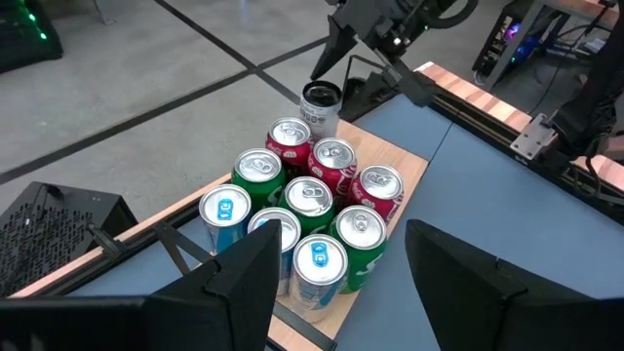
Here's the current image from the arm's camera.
(1) Where along the depth axis is the point at 73,93, counting from the camera in meters?
Solution: 1.80
(2) Compute the depth of the point at 489,148 in camera coordinates. Use meters.
Solution: 0.70
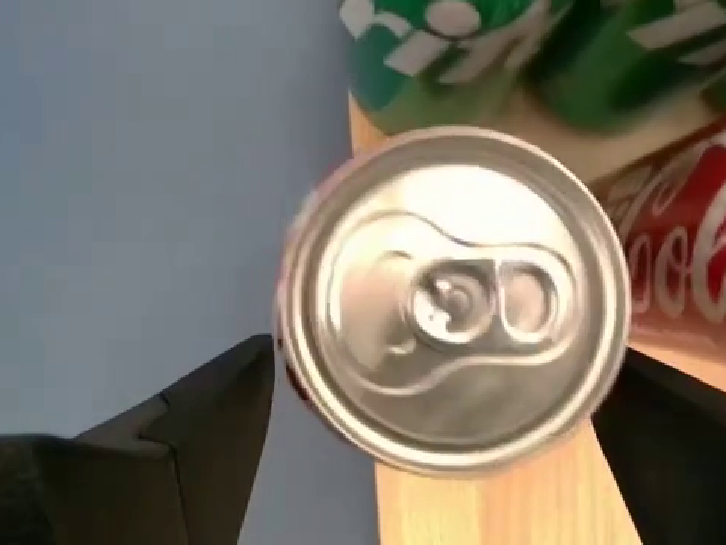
(3) Where along the depth axis is the point at 251,368, counting from the camera in meters?
Solution: 0.09
(4) Compute the depth of the point at 217,232 in camera coordinates. Use meters.
Solution: 0.24
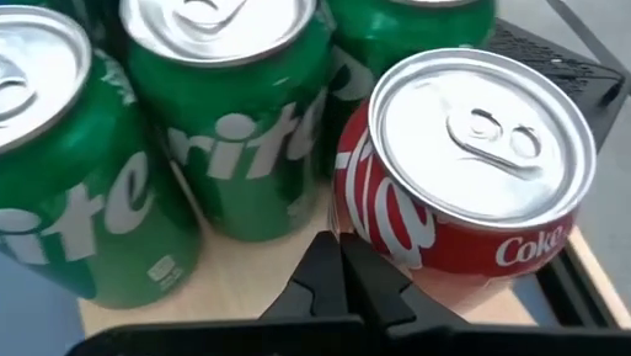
(5) Where along the depth axis is the point at 63,311, counting from the camera in meters?
Solution: 0.23
(6) Compute the depth of the point at 266,72 in camera coordinates. Use meters.
Solution: 0.11
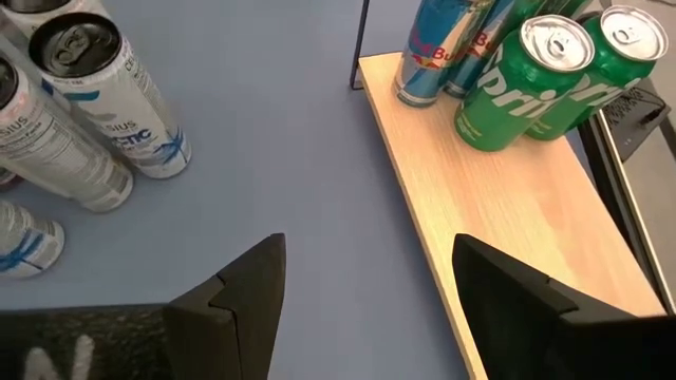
(7) Where along the depth axis is the point at 209,266, counting from the camera in meters?
Solution: 0.32
(8) Compute the depth of the point at 89,183 in camera coordinates. Use meters.
Solution: 0.28
